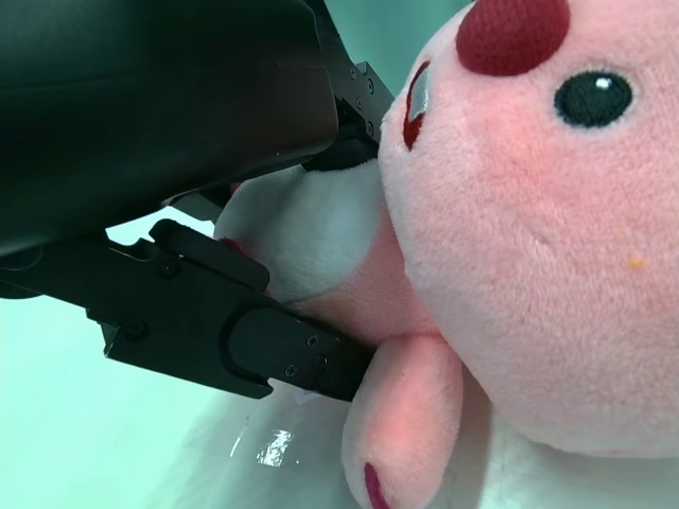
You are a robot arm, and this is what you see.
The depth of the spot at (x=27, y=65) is 53 millimeters.
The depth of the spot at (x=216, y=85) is 69 millimeters.
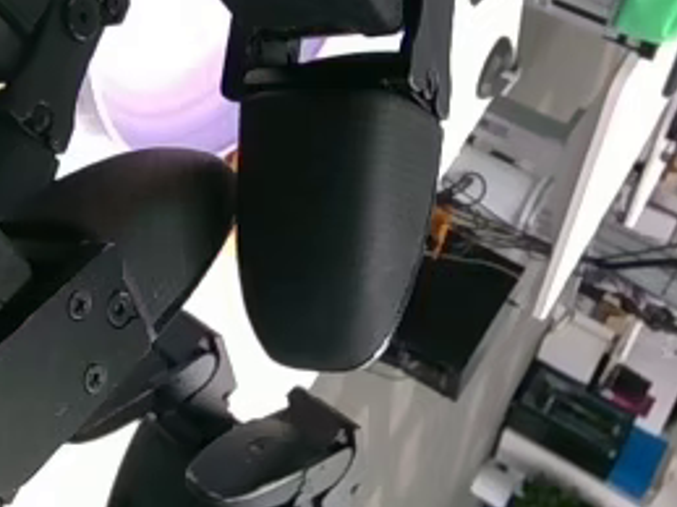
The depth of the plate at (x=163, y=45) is 391 millimeters.
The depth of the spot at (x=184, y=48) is 403 millimeters.
